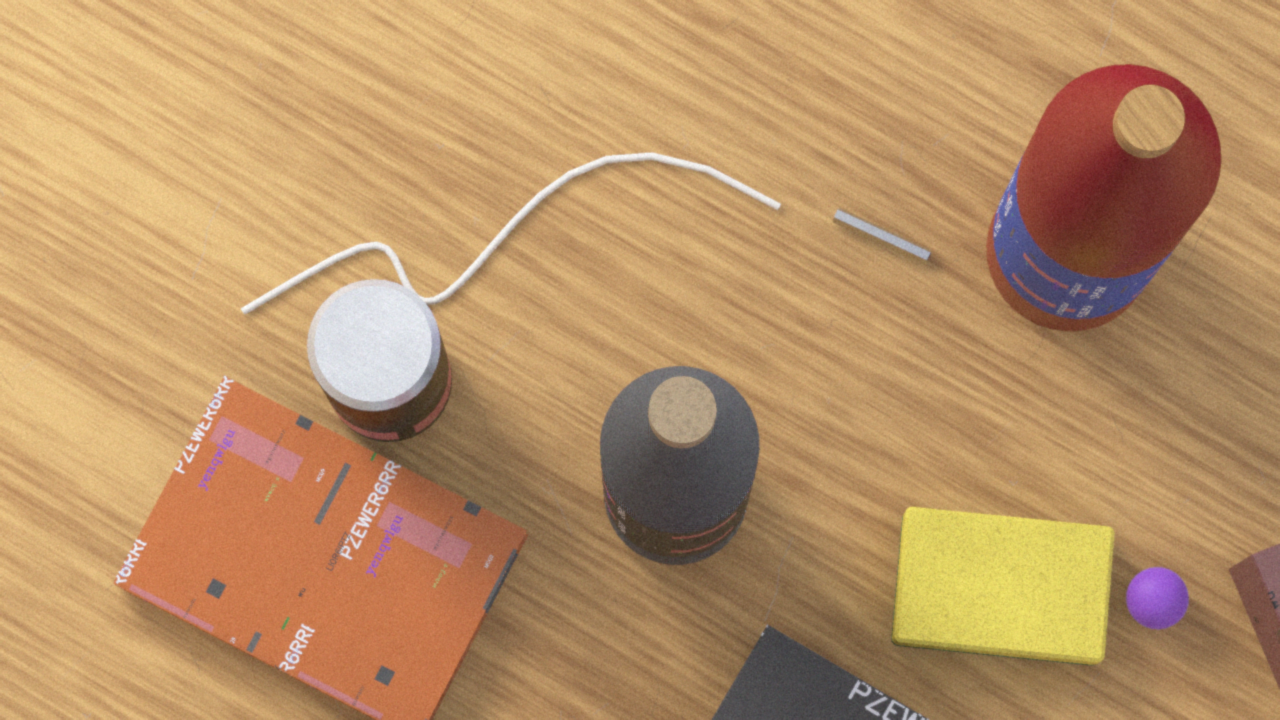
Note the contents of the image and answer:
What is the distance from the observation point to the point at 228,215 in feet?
6.269

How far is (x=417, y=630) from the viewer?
1.853m

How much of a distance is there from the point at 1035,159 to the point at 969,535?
25.8cm

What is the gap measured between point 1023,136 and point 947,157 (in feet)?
0.139

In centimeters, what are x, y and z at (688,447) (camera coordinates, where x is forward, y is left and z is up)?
(160.4, -2.2, -3.9)

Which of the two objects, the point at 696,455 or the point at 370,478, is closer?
the point at 696,455

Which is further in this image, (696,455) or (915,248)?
(915,248)

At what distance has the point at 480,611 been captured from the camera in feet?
6.086

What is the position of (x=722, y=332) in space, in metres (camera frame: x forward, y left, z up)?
(1.901, -0.044, 0.015)

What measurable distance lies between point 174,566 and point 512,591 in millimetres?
176

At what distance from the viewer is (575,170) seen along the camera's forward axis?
6.269ft

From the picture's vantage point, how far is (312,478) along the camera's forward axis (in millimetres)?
1866

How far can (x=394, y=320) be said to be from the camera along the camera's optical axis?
1.778 m

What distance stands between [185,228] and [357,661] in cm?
25.2

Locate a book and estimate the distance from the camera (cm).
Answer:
(321, 557), 185.9 cm

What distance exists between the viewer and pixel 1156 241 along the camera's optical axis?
1.670 meters

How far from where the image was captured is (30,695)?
1870 millimetres

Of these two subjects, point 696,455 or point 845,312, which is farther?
point 845,312
